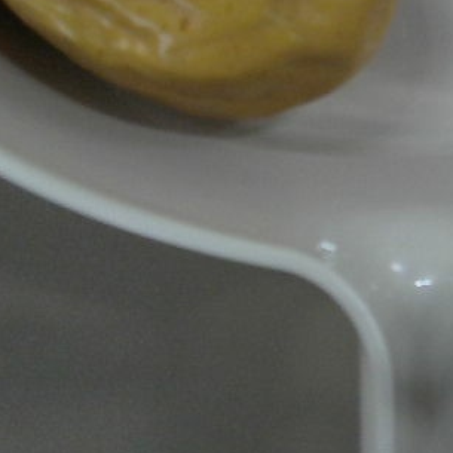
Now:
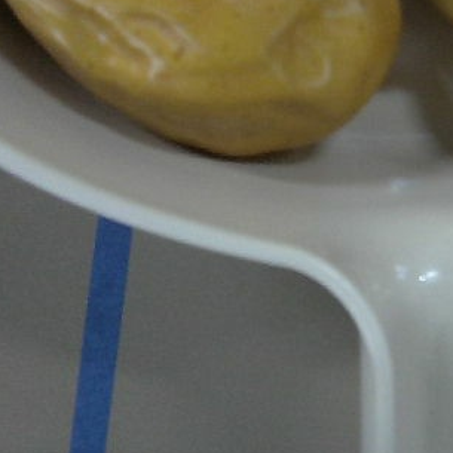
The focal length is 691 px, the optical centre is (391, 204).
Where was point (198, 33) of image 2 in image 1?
moved
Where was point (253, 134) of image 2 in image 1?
moved
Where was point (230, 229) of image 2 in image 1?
moved
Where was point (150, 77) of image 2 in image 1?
moved
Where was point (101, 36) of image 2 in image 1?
moved
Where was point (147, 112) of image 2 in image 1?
moved
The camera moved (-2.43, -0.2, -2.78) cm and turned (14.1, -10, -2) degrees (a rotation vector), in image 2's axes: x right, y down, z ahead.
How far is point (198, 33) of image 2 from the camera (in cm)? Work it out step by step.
Match in image 1: it moved, so can't triangulate
Depth by eye ≈ 10.5 cm
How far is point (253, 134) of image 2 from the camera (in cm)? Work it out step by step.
Match in image 1: it moved, so can't triangulate
Depth by eye ≈ 11.9 cm
